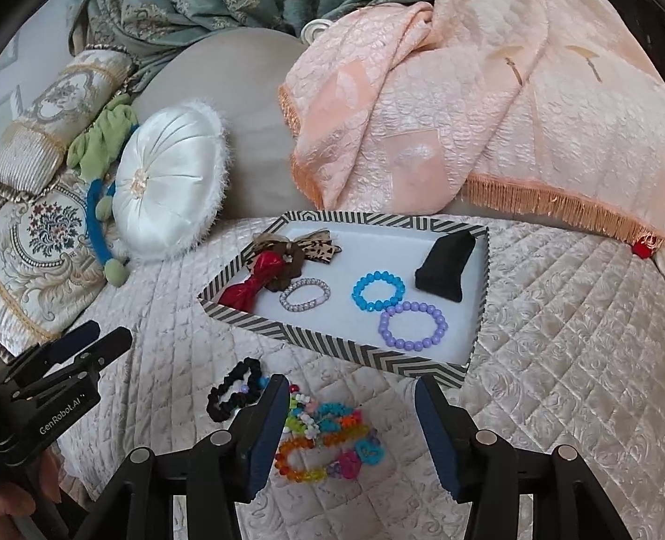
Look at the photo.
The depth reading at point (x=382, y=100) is 41.9 cm.
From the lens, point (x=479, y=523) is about 3.6 cm away.
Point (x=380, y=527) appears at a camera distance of 13.5 cm.
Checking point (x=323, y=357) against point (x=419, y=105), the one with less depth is point (x=323, y=357).
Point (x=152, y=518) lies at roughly 3.9 cm from the camera.
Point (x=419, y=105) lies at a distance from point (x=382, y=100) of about 6.4 cm.
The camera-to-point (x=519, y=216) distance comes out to 40.2 cm.
